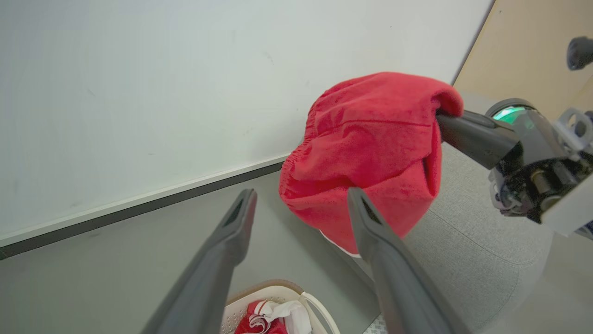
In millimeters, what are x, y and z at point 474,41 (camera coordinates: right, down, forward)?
(1089, -837, 1326)

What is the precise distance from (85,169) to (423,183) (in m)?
0.705

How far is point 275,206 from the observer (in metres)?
0.790

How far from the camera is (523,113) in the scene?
16.2 centimetres

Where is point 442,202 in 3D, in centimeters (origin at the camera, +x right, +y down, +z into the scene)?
(26.1, 4.4, 39.9)

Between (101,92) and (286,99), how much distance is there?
1.622 feet

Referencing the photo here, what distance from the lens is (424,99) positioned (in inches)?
5.29

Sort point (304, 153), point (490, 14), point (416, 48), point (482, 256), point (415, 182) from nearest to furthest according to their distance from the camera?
point (415, 182)
point (304, 153)
point (482, 256)
point (416, 48)
point (490, 14)

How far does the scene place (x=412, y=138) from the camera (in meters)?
0.137

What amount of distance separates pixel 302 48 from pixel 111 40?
0.484 metres

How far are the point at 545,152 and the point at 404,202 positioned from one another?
0.084 metres

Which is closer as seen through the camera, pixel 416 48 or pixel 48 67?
pixel 48 67

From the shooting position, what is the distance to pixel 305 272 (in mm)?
617

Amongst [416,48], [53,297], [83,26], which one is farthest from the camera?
[416,48]

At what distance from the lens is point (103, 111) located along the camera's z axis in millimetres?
487

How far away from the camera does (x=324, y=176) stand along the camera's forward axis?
0.559 ft

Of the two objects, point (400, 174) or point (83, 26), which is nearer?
point (400, 174)

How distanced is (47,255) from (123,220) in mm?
182

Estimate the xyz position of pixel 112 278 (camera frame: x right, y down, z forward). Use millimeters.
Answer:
(-445, 244, 528)

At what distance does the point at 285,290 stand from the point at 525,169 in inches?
16.21

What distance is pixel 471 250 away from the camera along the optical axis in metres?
0.355

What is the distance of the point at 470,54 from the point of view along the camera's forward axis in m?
1.280

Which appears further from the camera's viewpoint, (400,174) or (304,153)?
(304,153)
